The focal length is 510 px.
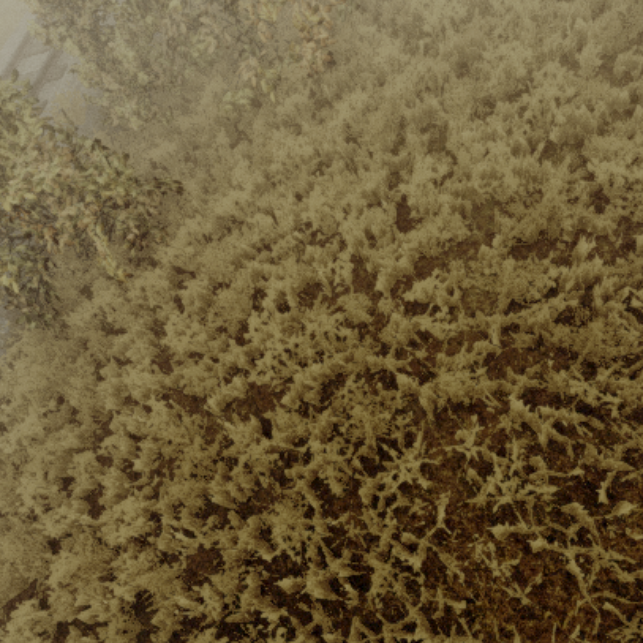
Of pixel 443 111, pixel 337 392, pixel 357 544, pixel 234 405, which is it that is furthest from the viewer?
pixel 443 111

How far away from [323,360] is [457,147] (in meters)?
3.18

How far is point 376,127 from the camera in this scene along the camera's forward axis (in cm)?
681

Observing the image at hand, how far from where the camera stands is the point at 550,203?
5.52 meters

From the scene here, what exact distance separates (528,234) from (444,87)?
9.37 feet

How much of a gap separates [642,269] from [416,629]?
13.3 ft

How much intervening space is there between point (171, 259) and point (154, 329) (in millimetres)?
1082

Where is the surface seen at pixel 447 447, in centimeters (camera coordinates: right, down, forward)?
(118, 121, 486)

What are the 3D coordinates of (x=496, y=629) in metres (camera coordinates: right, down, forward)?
(1.48, 2.64, 4.35)

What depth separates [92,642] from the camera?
5.40m

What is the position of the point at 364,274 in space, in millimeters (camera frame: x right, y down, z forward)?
(517, -589, 6500)

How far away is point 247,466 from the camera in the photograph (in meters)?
5.44

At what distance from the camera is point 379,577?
14.8 ft

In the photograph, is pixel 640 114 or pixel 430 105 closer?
pixel 640 114

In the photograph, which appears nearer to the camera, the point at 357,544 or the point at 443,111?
the point at 357,544

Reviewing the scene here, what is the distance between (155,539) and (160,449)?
44.6 inches

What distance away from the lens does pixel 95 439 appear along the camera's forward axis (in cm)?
681

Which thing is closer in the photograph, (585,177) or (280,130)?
(585,177)

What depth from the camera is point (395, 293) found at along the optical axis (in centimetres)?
622

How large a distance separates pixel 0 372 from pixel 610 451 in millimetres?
8437

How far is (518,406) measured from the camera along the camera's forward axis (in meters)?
4.87

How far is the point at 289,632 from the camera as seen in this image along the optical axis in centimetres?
489

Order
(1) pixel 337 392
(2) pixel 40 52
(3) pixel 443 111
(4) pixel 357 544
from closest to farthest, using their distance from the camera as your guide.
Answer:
1. (4) pixel 357 544
2. (1) pixel 337 392
3. (3) pixel 443 111
4. (2) pixel 40 52
